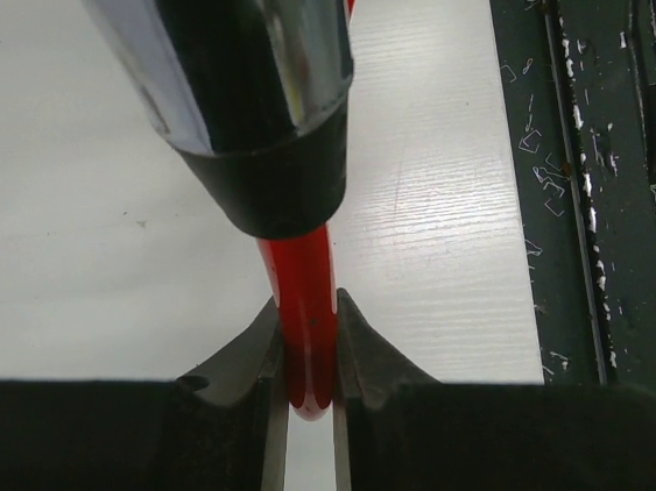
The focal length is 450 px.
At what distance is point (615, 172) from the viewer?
0.30 metres

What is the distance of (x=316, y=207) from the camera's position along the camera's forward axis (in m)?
0.08

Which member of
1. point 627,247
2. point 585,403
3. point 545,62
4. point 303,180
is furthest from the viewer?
point 545,62

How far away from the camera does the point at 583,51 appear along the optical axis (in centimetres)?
30.7

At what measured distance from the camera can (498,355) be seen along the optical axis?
30.3cm

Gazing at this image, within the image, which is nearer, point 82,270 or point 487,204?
point 487,204

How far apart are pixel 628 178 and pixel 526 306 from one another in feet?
0.36

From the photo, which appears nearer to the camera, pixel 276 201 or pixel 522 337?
pixel 276 201

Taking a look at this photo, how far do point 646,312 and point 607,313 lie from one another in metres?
0.02

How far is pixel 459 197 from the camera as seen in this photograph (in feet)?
1.02

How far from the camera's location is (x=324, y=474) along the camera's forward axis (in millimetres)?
308

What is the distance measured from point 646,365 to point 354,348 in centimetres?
28.7

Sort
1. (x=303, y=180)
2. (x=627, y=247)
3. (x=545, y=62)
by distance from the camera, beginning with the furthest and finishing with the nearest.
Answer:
(x=545, y=62) > (x=627, y=247) > (x=303, y=180)

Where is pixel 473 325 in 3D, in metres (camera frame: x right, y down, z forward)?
(0.098, 0.053, 0.305)

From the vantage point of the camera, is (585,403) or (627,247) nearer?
(585,403)

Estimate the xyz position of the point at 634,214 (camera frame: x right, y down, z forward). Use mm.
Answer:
(203, -21, 299)

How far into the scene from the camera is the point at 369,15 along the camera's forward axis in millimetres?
321

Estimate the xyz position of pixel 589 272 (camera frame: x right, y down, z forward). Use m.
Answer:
(0.178, 0.019, 0.309)

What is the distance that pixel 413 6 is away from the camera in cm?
31.9

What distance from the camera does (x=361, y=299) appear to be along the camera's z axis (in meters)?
0.31

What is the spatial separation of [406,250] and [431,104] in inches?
4.09

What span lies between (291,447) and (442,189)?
205 mm

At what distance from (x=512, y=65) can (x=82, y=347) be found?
0.37 meters
